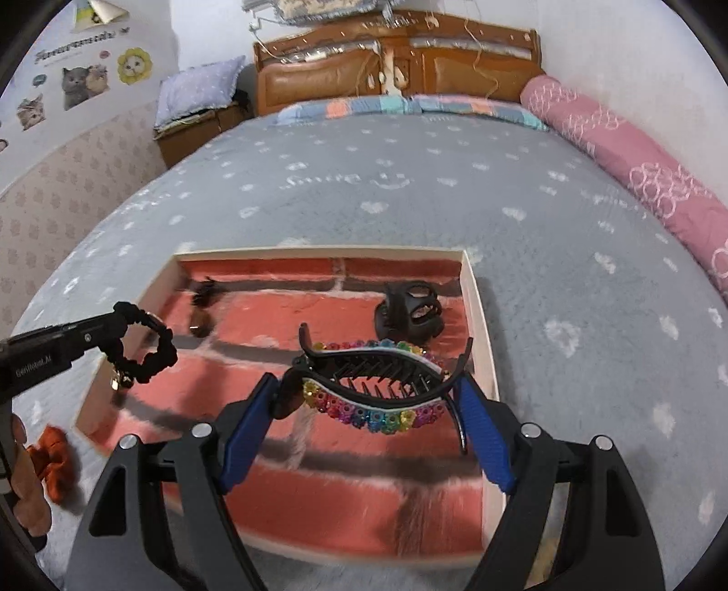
[INFO] pixel x=379, y=272 / the brick-patterned shallow tray at x=478, y=318 distance (mm): 109
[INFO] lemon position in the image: not found
[INFO] distance camera to the black fabric scrunchie at x=146, y=346 (mm): 225
